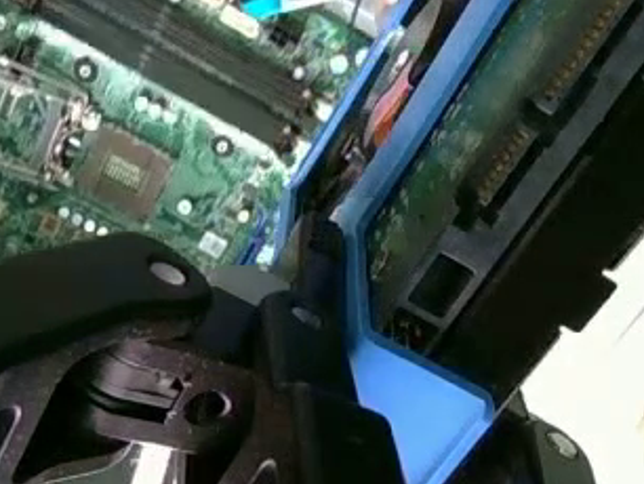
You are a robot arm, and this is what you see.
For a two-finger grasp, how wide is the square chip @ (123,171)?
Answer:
4.3 cm
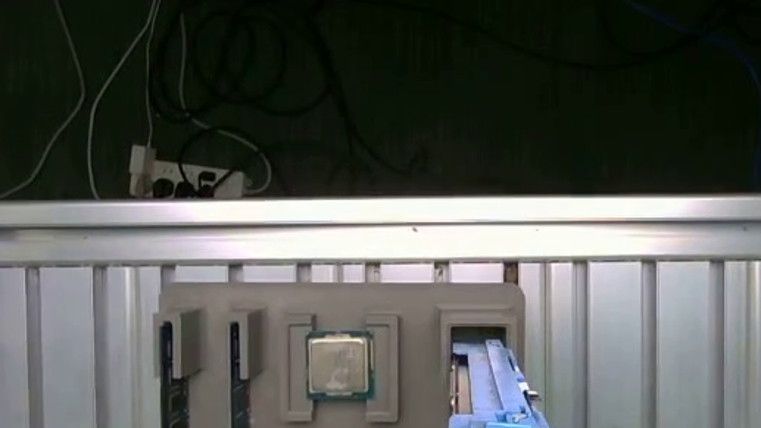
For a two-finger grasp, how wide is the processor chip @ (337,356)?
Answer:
3.5 cm
